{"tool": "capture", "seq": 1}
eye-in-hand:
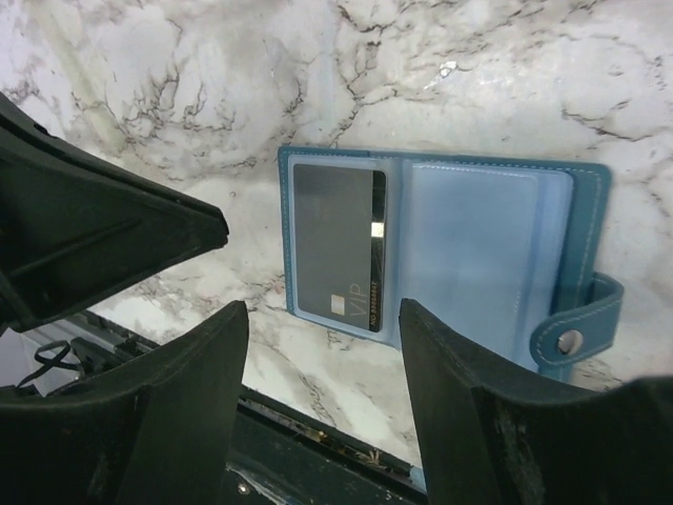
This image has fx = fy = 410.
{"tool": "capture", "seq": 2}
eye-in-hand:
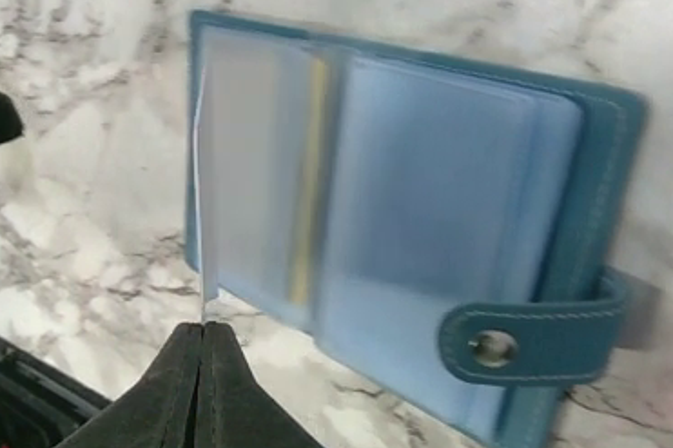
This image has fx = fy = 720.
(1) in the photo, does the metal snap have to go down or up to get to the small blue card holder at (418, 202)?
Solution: up
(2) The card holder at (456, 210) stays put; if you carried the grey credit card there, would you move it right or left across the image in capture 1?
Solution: right
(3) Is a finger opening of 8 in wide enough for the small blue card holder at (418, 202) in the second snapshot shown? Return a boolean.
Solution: True
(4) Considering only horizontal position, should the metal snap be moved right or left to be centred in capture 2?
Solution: left
